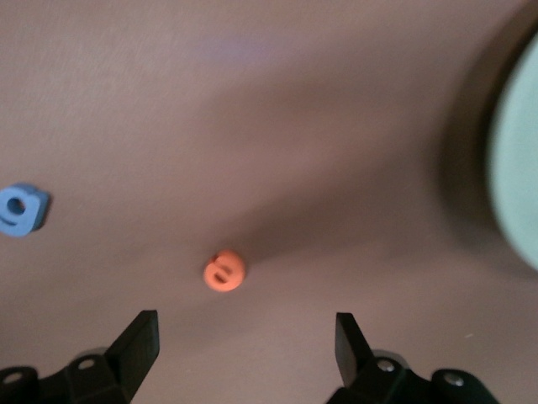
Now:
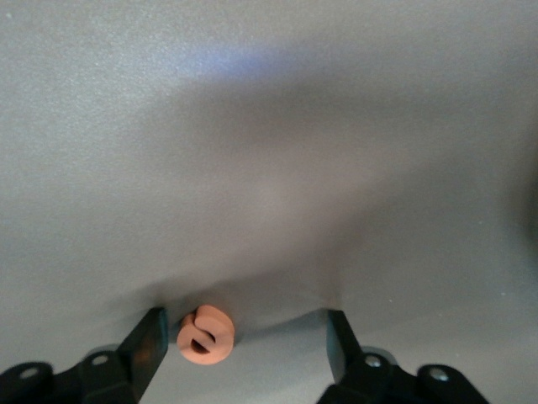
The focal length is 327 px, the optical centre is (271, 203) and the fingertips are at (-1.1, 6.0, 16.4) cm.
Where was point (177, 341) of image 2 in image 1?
[204, 275]
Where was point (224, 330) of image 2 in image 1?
[238, 267]
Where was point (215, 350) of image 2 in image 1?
[231, 280]
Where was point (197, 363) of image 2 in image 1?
[219, 290]
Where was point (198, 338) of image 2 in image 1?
[219, 273]
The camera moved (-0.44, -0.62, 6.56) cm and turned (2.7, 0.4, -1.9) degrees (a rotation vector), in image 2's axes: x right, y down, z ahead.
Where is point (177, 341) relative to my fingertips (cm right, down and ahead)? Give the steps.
Match in image 1: (204, 275)
Lens distortion: small
Without the rotation = (204, 275) rotated by (-2.7, -0.4, 1.9) degrees = (198, 289)
Disparity in y = 289 − 341 = -52 px
Pixels from centre = 289 − 203 = 86 px
Depth = (focal length × move down − pixels from centre × move ahead) / disparity = (327 × (-0.62) − 86 × 6.56) / (-52) = (-202.74 − 564.16) / (-52) = -766.9 / (-52) = 14.7 cm
Right of the camera = (x − centre x) × depth / focal length = (177 − 271) × 14.7 / 327 = -4.2 cm
Down from the camera = (y − centre y) × depth / focal length = (341 − 203) × 14.7 / 327 = 6.2 cm
From the fingertips = (right, down, depth) − fingertips = (-4.2, 6.2, 14.7) − (-1.1, 6.0, 16.4) = (-3.1, 0.2, -1.7) cm
Is that point where the fingertips would close? maybe
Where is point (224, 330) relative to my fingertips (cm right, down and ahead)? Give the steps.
Match in image 1: (238, 267)
Lens distortion: small
Without the rotation = (238, 267) rotated by (-2.7, -0.4, 1.9) degrees = (233, 282)
Disparity in y = 282 − 330 = -48 px
Pixels from centre = 282 − 203 = 79 px
Depth = (focal length × move down − pixels from centre × move ahead) / disparity = (327 × (-0.62) − 79 × 6.56) / (-48) = (-202.74 − 518.24) / (-48) = -720.98 / (-48) = 15.0 cm
Right of the camera = (x − centre x) × depth / focal length = (224 − 271) × 15.0 / 327 = -2.2 cm
Down from the camera = (y − centre y) × depth / focal length = (330 − 203) × 15.0 / 327 = 5.8 cm
From the fingertips = (right, down, depth) − fingertips = (-2.2, 5.8, 15.0) − (-1.1, 6.0, 16.4) = (-1.1, -0.2, -1.4) cm
Is that point where the fingertips would close? yes
